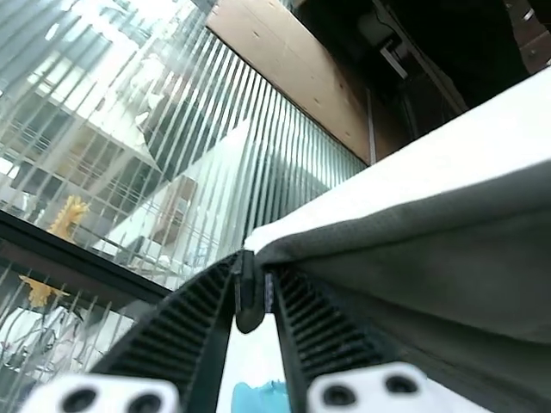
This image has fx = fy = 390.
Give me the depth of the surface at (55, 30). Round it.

approx. 92 cm

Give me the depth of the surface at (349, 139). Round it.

approx. 146 cm

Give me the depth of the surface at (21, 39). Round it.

approx. 85 cm

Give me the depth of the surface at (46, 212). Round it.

approx. 75 cm

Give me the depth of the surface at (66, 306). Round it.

approx. 70 cm

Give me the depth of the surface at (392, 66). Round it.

approx. 187 cm

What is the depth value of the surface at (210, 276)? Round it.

approx. 12 cm

